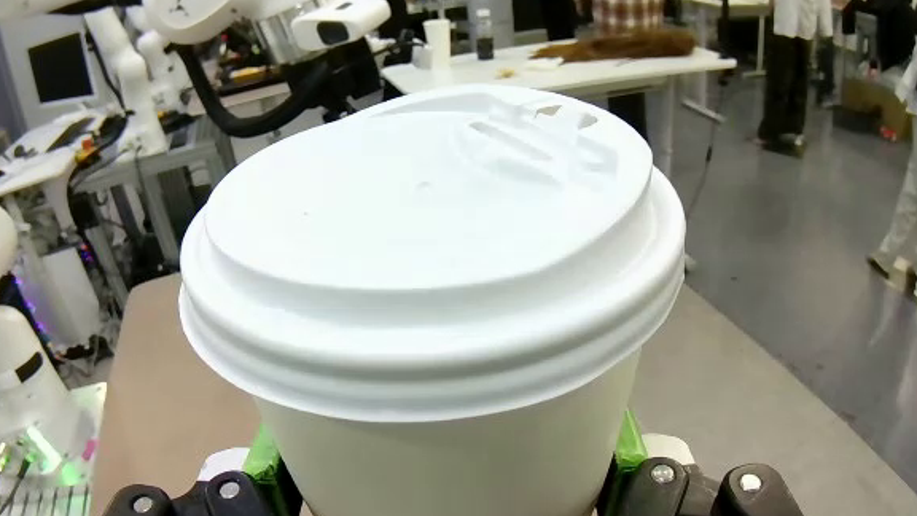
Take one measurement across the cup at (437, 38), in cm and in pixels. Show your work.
Actual size ≈ 16.3 cm
Edge pixels: (437, 19), (437, 66)
Size in the image = 66 − 19 = 47 px
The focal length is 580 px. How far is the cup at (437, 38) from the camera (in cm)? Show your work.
Distance = focal length × actual size / size in the image = 580 × 16.3 / 47 = 201.1 cm
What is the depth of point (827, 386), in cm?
160.4
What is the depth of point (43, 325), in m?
2.191
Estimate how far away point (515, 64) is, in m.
1.897
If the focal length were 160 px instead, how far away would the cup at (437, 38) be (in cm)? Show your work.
Distance = focal length × actual size / size in the image = 160 × 16.3 / 47 = 55.5 cm
